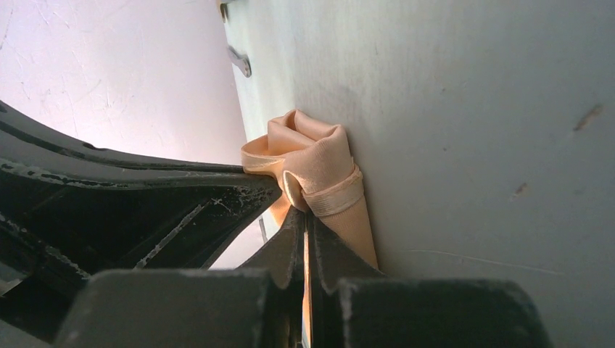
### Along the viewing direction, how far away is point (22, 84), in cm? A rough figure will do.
Maybe 46 cm.

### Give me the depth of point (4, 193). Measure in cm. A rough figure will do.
About 9 cm.

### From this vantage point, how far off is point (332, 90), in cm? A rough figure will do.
Point (332, 90) sits about 11 cm away.

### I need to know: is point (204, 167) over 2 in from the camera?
Yes.

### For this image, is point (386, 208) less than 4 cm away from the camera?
No.

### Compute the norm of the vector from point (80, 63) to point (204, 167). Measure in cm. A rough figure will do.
approx 47 cm

